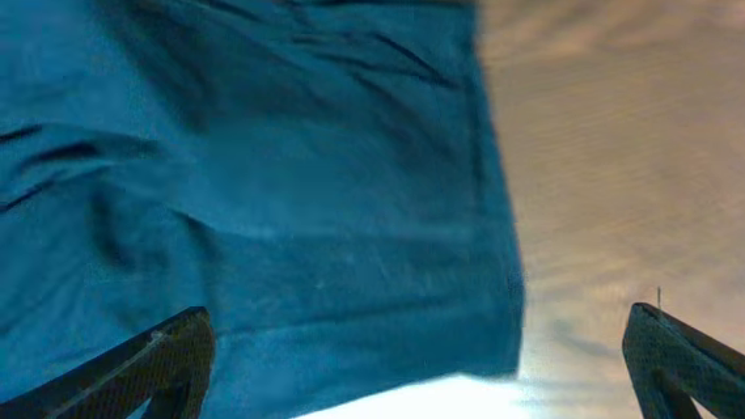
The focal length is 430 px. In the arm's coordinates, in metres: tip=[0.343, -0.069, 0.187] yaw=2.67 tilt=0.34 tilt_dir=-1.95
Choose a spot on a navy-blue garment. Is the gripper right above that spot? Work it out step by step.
Navy-blue garment: at (252, 174)
Going straight down, the gripper lands at: (425, 210)
Error right in the image ≈ -0.120 m
Error up in the image ≈ 0.024 m
Image right, in the arm's axes = (cos(yaw), sin(yaw)) = (cos(2.67), sin(2.67)) = (-0.891, 0.454)
Image up, in the arm's axes = (-sin(yaw), cos(yaw)) = (-0.454, -0.891)
Move = error right * image right + error up * image up = -0.120 * (-0.891, 0.454) + 0.024 * (-0.454, -0.891) = (0.096, -0.076) m
Target = tip + move = (0.343, -0.069) + (0.096, -0.076) = (0.439, -0.145) m
Length of the move = sqrt(0.096^2 + (-0.076)^2) = 0.122 m
Lined up (within 0.02 m)? 0.122 >= 0.02, so no
